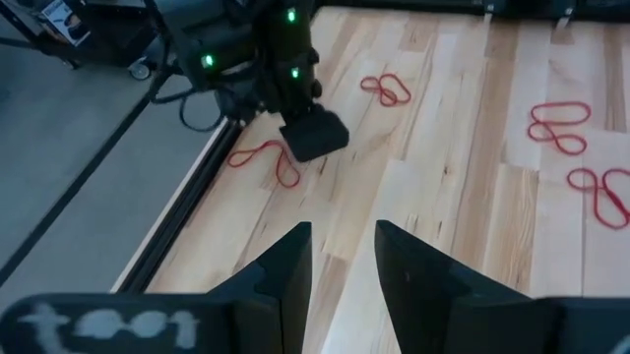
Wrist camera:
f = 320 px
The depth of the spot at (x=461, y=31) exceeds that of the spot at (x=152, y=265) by fourteen centimetres.
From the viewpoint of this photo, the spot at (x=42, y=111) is two hundred nine centimetres away.
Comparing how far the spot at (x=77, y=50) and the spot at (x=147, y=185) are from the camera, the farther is the spot at (x=77, y=50).
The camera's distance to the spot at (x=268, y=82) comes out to thirty-three centimetres.
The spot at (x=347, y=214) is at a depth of thirty-nine centimetres.
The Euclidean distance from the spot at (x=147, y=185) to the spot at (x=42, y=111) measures one hundred nineteen centimetres.
